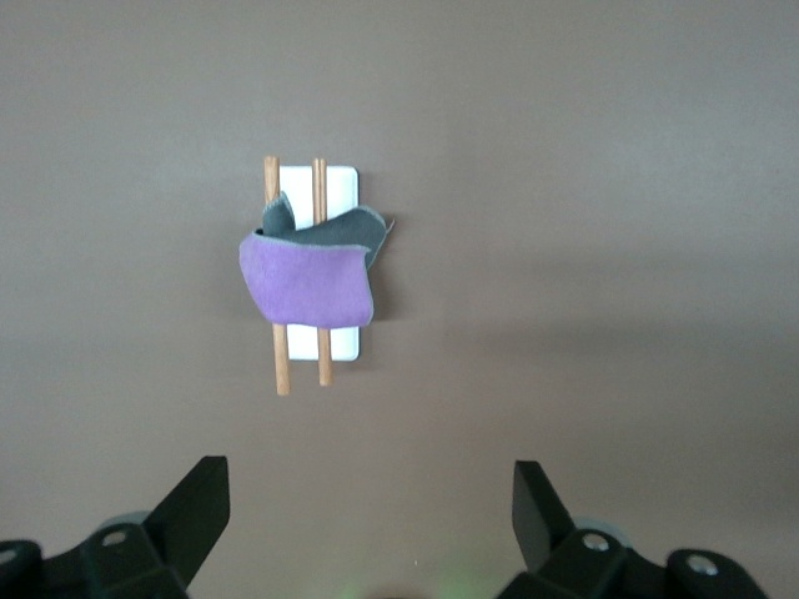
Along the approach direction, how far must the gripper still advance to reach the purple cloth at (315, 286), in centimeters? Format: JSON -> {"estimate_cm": 32.9}
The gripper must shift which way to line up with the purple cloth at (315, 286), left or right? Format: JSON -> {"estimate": "left"}
